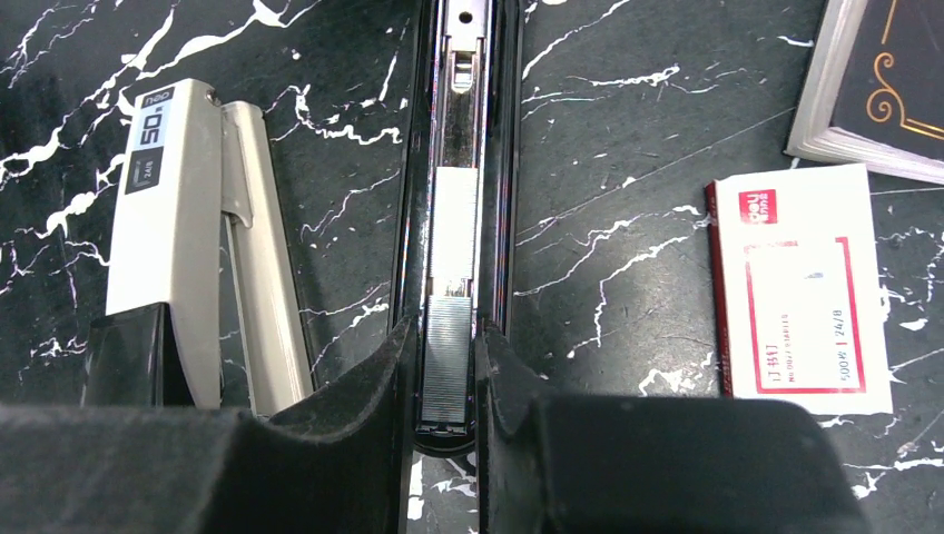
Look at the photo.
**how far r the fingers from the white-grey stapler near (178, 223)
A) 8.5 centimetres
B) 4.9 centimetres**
A

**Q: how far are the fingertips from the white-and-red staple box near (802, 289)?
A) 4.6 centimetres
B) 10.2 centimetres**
B

